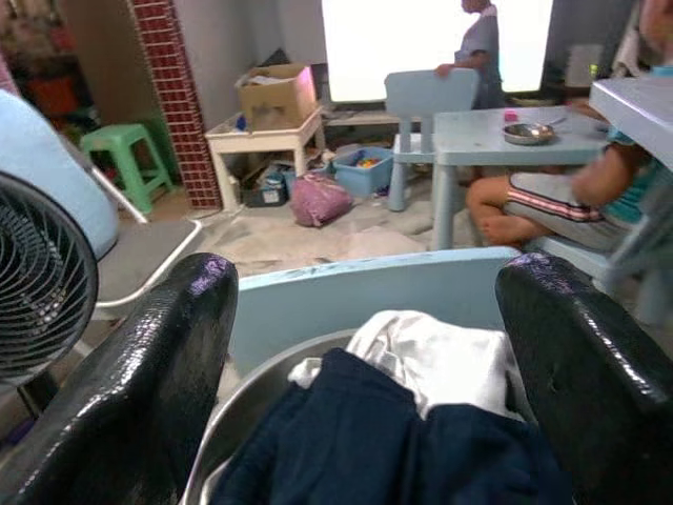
closer one? pixel (203,478) / pixel (504,185)
=> pixel (203,478)
Tell me how far into the scene pixel (548,266) sits, measured from the camera.
=> 0.090 metres
Let me know whether pixel (525,250) is farther from the camera than 0.5 metres.
=> yes
